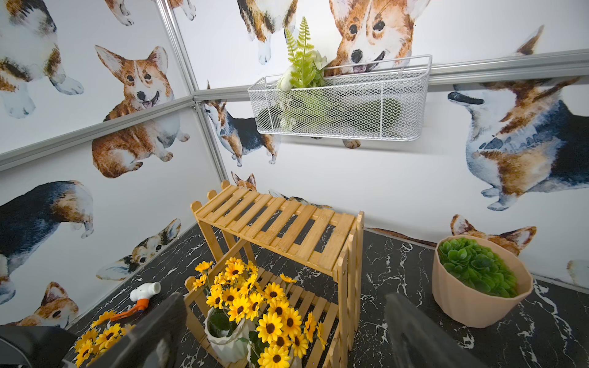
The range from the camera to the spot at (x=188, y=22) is 27 inches.
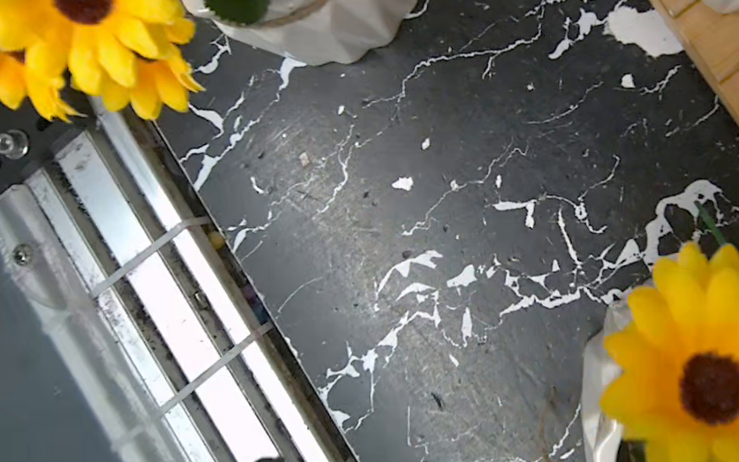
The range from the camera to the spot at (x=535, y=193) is 10 inches.
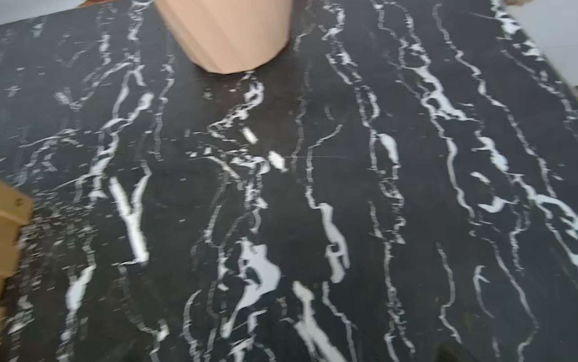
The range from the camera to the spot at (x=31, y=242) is 9 inches.
